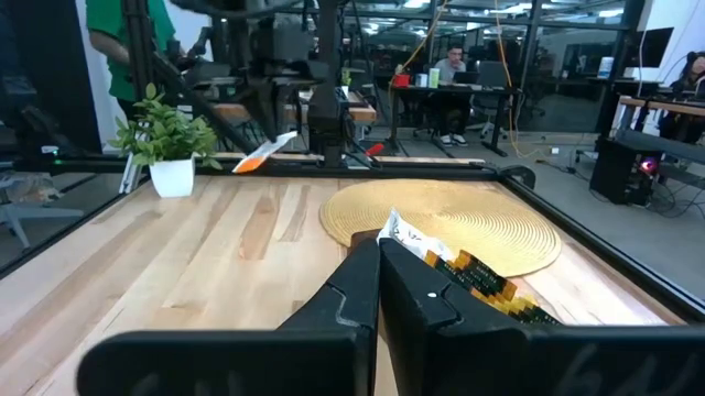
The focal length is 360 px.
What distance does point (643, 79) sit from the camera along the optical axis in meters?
3.26

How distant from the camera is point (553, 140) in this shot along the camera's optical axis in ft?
13.76

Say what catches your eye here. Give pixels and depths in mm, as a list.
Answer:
- mat (463,220): 561 mm

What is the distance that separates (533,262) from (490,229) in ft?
0.31

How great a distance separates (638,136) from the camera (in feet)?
9.78

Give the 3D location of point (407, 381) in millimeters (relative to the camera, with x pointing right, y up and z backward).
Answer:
(12, -38, -75)

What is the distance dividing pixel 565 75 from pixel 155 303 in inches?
185.33

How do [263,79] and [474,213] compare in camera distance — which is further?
[474,213]

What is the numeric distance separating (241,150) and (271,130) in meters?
0.28

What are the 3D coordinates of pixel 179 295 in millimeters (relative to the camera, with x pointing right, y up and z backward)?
(-173, -98, -358)

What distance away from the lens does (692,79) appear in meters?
2.96

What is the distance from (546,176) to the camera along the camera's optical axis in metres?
3.59

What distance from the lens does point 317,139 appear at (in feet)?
2.40

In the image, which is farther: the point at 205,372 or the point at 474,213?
the point at 474,213

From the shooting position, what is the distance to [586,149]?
3.98m

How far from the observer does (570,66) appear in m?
3.95

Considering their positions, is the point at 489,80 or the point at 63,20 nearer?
the point at 63,20

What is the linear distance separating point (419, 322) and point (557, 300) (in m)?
0.39
